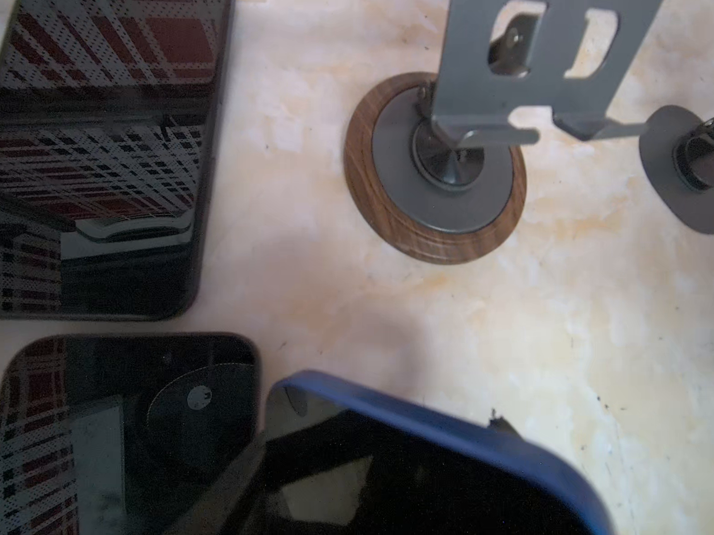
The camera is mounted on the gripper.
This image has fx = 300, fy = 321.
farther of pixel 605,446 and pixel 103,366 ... pixel 605,446
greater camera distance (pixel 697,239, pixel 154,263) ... pixel 697,239
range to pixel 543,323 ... 5.5 in
